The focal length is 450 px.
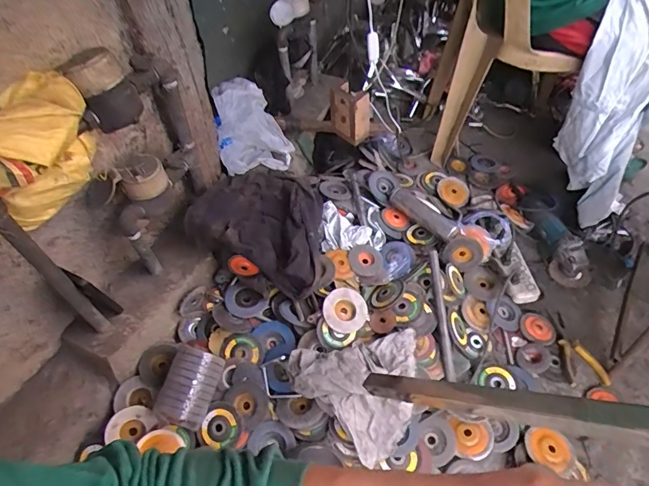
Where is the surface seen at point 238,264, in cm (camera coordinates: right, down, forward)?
(-19.2, 4.8, 99.8)

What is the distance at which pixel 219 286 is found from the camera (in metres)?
1.065

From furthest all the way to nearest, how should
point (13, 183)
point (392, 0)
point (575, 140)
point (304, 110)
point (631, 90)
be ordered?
1. point (392, 0)
2. point (304, 110)
3. point (575, 140)
4. point (631, 90)
5. point (13, 183)

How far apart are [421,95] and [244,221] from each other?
87.4 cm

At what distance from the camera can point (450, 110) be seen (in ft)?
4.293

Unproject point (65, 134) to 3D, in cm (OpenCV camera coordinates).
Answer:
(-36.6, -15.3, 63.4)

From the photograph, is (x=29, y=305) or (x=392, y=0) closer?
(x=29, y=305)

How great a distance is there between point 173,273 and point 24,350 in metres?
0.314

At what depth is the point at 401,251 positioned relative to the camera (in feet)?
3.606

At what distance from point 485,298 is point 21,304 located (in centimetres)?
98.3

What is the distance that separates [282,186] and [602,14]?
0.798 metres

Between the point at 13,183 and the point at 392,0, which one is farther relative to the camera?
the point at 392,0

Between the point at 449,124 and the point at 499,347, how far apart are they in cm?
66.4

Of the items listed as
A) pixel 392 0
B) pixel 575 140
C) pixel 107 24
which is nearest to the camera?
pixel 107 24

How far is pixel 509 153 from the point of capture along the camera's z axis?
4.847 ft

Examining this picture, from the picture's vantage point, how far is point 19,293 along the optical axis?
0.805 m

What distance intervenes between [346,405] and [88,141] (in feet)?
2.232

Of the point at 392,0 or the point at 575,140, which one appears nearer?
the point at 575,140

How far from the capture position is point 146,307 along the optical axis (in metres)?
0.969

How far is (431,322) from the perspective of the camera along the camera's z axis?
101.0cm

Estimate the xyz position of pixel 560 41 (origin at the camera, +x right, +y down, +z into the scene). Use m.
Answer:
(0.540, -0.464, 1.028)

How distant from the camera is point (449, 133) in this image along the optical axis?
1345mm

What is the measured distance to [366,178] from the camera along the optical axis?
1.251 metres
